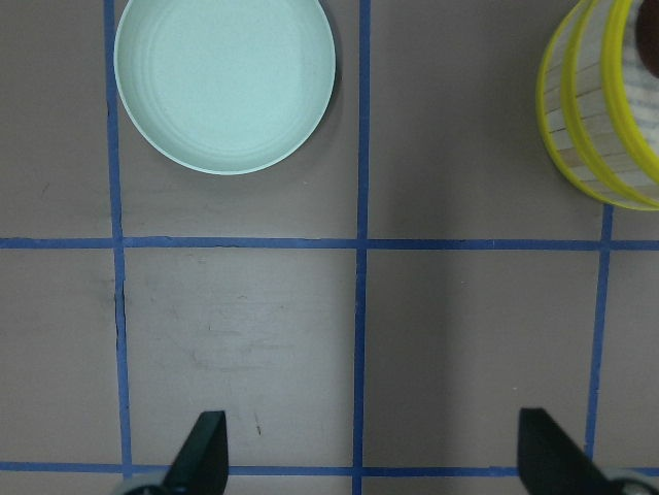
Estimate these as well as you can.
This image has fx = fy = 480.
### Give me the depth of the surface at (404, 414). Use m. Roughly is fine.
0.49

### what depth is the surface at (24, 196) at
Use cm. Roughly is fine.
47

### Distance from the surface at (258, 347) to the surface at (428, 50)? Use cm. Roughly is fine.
33

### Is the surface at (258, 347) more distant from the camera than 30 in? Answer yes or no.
No

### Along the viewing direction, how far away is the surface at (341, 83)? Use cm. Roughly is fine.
45

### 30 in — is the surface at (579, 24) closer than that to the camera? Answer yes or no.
Yes

